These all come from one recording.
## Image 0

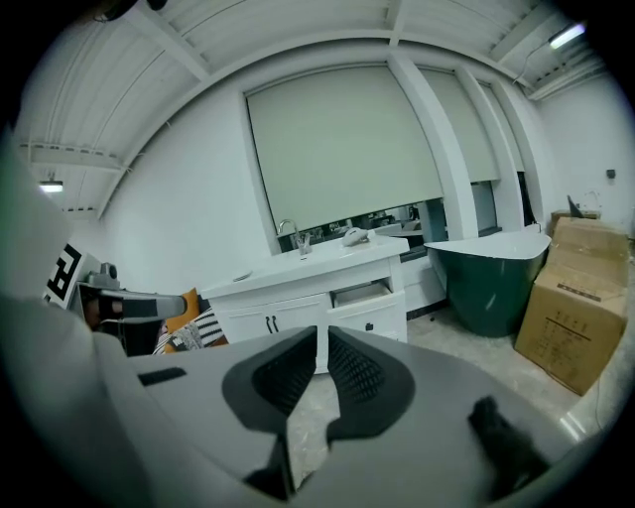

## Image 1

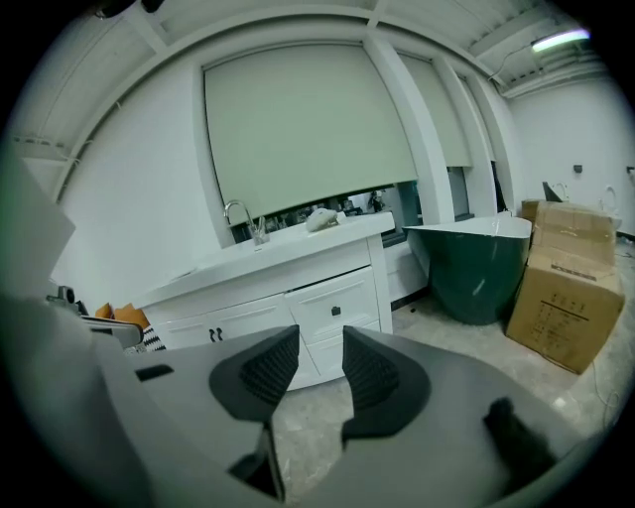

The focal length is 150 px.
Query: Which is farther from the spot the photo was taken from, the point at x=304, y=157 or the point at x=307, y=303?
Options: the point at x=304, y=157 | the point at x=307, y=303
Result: the point at x=304, y=157
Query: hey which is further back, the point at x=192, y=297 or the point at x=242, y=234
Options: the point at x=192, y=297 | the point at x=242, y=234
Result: the point at x=242, y=234
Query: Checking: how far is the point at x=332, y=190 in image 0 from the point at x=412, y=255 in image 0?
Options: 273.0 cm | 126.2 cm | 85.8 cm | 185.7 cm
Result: 85.8 cm
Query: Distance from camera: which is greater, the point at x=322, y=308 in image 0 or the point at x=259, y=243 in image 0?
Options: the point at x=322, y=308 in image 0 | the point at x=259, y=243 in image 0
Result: the point at x=259, y=243 in image 0
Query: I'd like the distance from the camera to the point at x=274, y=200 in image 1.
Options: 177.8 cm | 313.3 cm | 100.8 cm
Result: 100.8 cm
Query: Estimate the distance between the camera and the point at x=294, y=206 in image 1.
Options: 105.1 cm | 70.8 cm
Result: 105.1 cm
